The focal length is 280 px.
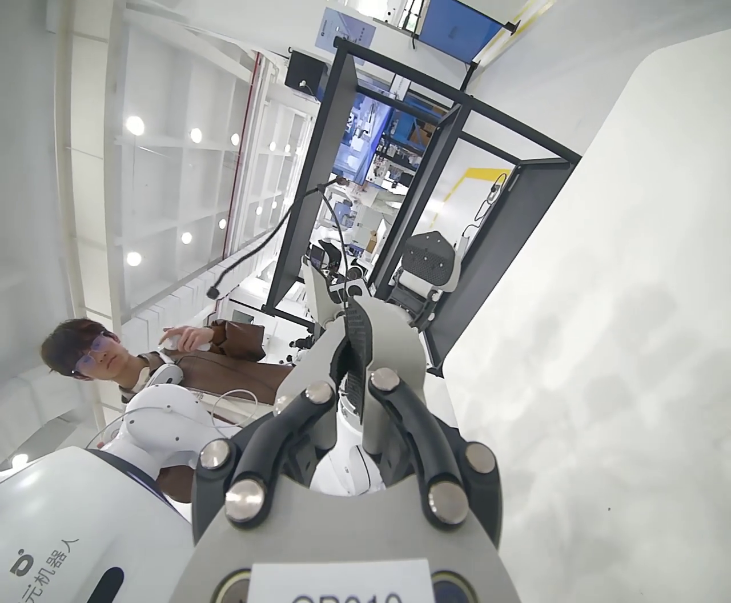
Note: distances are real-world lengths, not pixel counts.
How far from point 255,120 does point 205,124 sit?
0.79 meters

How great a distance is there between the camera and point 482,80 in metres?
2.48

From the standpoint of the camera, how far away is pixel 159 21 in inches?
94.29

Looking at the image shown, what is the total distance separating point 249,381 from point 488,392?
2.252 ft

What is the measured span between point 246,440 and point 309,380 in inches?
0.98

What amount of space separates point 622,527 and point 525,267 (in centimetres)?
33.6

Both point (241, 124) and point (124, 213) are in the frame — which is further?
point (241, 124)

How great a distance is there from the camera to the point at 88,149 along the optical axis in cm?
222.5

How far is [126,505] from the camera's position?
293 mm

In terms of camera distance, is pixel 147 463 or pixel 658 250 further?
pixel 147 463

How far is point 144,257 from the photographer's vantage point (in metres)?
3.35

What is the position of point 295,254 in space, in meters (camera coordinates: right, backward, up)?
(-0.218, -0.895, 0.120)

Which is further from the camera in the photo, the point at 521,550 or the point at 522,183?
the point at 522,183

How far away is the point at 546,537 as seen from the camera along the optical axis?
24.8 centimetres

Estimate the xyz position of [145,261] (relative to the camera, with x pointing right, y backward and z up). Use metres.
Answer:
(-2.743, -3.389, 0.376)

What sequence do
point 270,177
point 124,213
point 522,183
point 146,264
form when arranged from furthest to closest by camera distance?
1. point 270,177
2. point 146,264
3. point 124,213
4. point 522,183

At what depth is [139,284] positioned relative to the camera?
11.180 ft

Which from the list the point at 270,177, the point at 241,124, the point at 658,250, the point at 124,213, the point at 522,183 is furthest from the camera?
the point at 270,177

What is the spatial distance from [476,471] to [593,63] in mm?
1734

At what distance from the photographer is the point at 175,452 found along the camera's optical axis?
419 millimetres

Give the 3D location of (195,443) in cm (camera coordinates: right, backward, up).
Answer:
(-26.9, -43.1, -24.5)

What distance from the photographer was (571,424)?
27.4 cm

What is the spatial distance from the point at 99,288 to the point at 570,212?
12.522 ft
